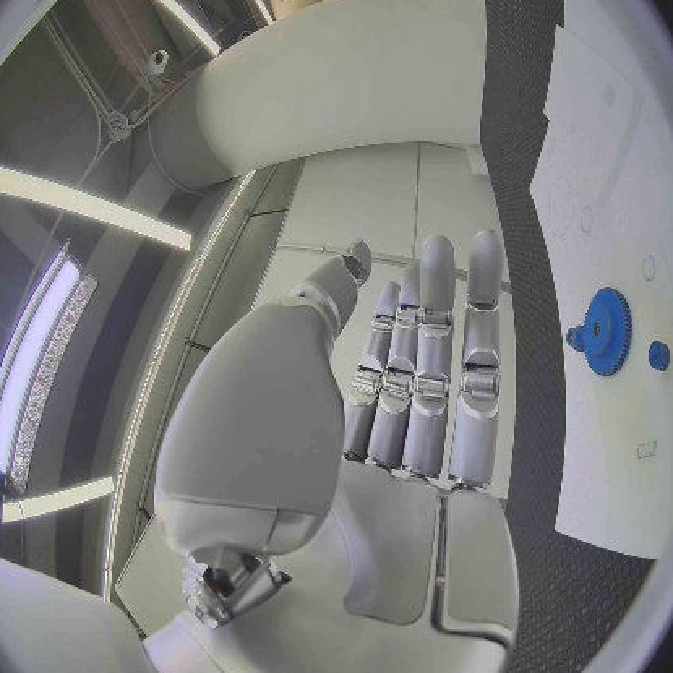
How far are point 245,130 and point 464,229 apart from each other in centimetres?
135.4

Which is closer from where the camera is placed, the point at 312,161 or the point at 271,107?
the point at 271,107

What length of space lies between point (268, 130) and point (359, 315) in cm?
101.1

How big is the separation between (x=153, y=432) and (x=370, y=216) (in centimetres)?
196.7

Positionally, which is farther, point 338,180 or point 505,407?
point 338,180

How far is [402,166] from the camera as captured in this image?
1271mm

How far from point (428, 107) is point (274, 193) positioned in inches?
57.54

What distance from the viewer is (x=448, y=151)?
1195 millimetres

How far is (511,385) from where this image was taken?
773 millimetres

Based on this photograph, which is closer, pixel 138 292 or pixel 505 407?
pixel 505 407

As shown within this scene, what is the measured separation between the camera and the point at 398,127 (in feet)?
2.96

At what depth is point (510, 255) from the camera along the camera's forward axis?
1.074ft

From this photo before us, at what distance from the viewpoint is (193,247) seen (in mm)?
1273

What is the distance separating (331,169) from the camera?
4.762 ft

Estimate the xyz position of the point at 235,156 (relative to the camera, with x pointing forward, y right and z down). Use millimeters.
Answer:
(1178, -661, -968)

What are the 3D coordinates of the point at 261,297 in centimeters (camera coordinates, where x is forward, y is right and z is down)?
(131.0, -46.5, -19.5)

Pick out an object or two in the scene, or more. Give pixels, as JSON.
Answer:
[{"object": "gear", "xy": [605, 330]}, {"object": "board", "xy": [630, 154]}]

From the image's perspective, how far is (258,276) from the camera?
1546 mm
